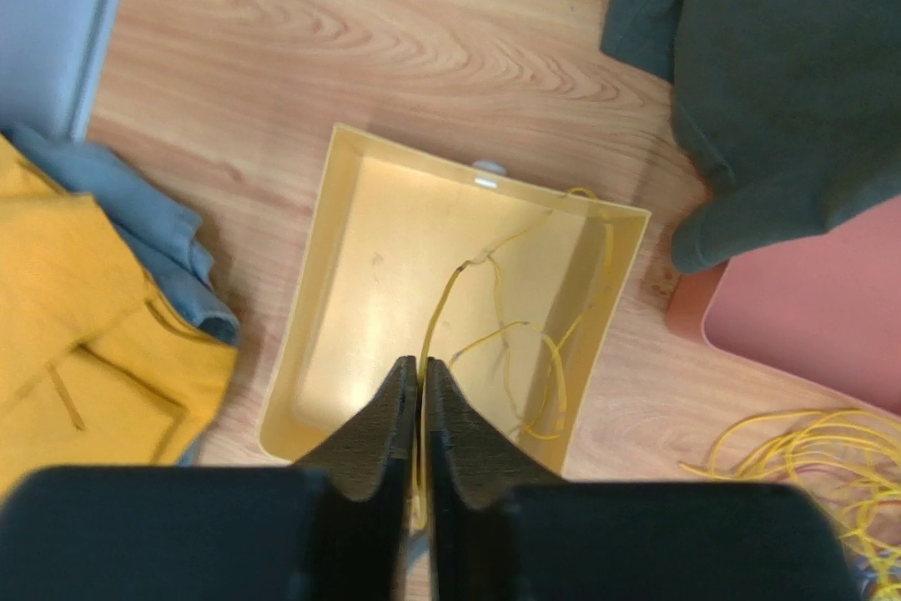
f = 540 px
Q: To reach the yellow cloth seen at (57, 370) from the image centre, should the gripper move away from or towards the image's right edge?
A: Away from
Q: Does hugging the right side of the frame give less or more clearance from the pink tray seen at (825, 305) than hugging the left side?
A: Less
